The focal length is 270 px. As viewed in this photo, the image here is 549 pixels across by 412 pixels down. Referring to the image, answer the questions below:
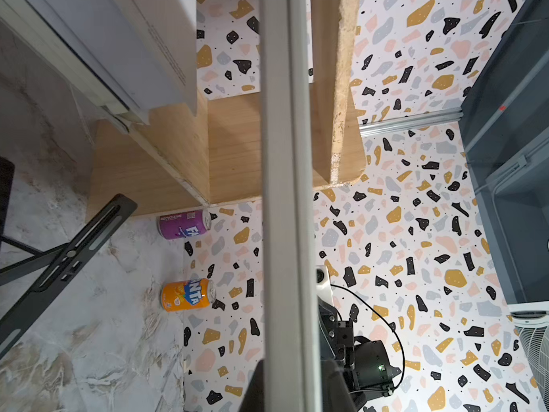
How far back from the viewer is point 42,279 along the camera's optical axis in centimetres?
28.9

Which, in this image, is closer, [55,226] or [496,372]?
[55,226]

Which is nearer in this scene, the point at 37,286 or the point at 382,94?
the point at 37,286

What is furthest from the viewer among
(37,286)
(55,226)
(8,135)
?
(55,226)

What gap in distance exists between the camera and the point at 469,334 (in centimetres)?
68.6

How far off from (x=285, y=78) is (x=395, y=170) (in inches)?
35.29

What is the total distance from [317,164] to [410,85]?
526 millimetres

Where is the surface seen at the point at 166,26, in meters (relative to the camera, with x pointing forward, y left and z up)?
(0.209, 0.076, 0.120)

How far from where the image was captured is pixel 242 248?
840 mm

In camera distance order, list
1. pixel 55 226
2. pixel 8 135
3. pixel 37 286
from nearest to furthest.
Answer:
pixel 37 286 < pixel 8 135 < pixel 55 226

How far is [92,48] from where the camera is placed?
0.610 ft

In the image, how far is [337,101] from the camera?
0.869ft

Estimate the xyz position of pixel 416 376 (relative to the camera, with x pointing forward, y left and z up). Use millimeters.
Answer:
(673, -394, -439)

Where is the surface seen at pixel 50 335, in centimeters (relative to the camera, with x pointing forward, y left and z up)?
(38.6, 30.0, -16.5)

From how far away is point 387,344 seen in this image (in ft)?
2.319

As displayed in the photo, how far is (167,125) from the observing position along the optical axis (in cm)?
34.7

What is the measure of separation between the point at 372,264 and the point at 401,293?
0.115 meters

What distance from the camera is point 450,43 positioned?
2.094ft

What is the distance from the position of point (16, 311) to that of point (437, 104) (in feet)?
3.351

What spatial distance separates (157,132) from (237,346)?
63.1 centimetres

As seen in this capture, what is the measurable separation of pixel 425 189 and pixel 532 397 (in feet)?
1.961

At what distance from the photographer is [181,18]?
0.239 m
